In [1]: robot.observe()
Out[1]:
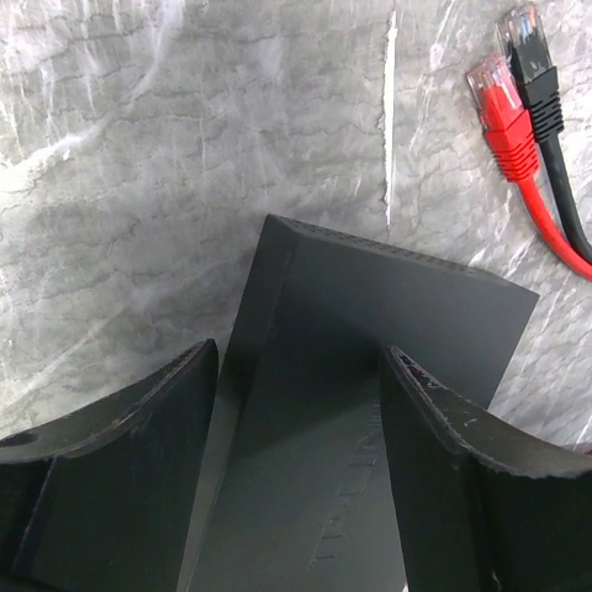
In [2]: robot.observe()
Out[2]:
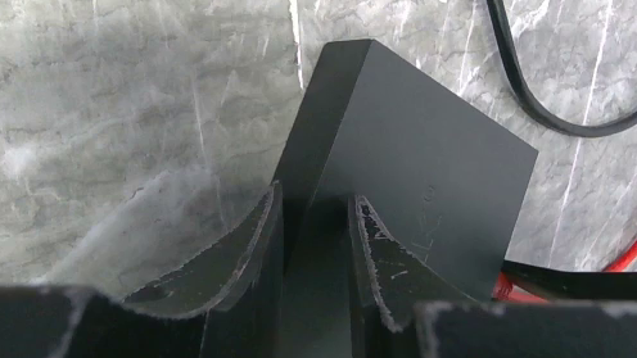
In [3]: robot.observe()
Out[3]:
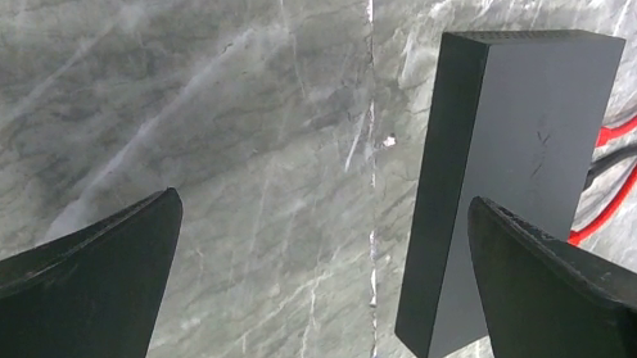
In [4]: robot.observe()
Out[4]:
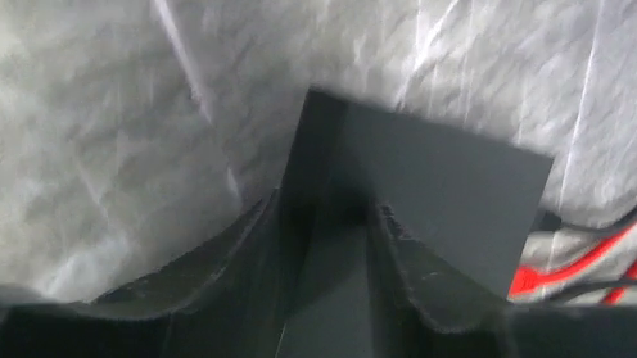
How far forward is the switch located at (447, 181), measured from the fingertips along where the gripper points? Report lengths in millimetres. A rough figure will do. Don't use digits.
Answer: twenty millimetres
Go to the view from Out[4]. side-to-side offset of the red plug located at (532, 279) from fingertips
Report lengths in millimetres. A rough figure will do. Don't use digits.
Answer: right by ninety-five millimetres
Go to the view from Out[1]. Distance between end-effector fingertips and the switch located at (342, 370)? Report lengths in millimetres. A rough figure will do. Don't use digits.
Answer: fifteen millimetres
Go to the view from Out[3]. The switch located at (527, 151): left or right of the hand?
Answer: right
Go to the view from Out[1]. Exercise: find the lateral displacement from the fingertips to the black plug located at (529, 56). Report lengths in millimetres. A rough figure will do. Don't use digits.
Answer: right by seventy-four millimetres
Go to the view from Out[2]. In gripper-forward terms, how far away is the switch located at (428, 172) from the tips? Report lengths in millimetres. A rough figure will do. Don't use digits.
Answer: twenty-two millimetres
